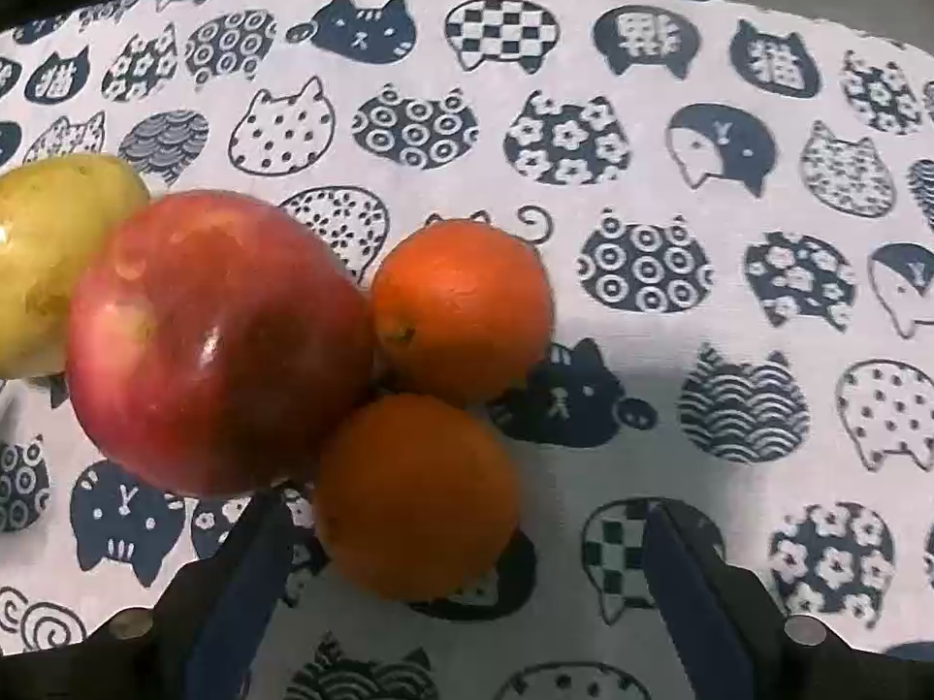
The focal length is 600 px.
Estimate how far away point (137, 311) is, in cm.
10.9
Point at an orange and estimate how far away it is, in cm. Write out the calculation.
Position in the image: (415, 483)
Opposite edges: (322, 454), (506, 546)
Span in pixels = √((506 - 322)² + (546 - 454)²) = 206 px
Physical span ≈ 4.2 cm
Depth = focal length × physical span / span in pixels = 600 × 4.2 / 206 = 12.2 cm
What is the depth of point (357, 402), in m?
0.128
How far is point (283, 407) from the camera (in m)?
0.110
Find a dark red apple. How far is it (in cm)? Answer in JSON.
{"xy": [221, 338], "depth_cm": 10.4}
